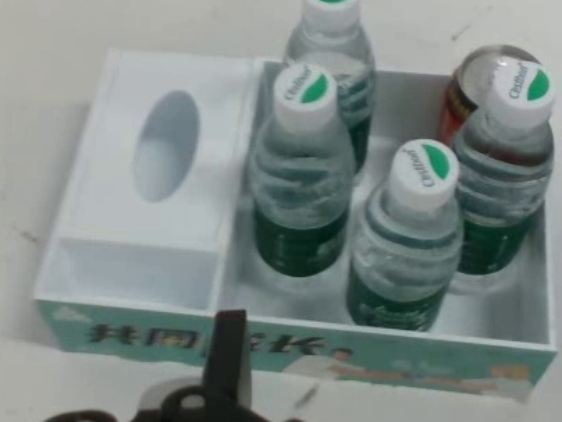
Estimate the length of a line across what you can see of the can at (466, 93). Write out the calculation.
Real span ≈ 6.4 cm
Endpoints: (440, 119), (515, 47)
Apparent span = sqrt((515 - 440)^2 + (119 - 47)^2) = 104 px
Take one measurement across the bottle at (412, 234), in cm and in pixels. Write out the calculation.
Real span ≈ 5.3 cm
Endpoints: (359, 227), (461, 241)
Apparent span = sqrt((461 - 359)^2 + (241 - 227)^2) = 103 px
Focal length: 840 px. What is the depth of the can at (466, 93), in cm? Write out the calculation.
Distance = focal length * real span / apparent span = 840 * 6.4 / 104 = 51.7 cm
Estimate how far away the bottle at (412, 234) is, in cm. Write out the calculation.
Distance = focal length * real span / apparent span = 840 * 5.3 / 103 = 43.2 cm
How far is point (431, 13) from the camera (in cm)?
70.8
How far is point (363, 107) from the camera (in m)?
0.516
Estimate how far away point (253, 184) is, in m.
0.475
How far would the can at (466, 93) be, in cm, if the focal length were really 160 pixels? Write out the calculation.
Distance = focal length * real span / apparent span = 160 * 6.4 / 104 = 9.8 cm
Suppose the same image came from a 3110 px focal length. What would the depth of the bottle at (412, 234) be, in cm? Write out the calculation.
Distance = focal length * real span / apparent span = 3110 * 5.3 / 103 = 160.0 cm
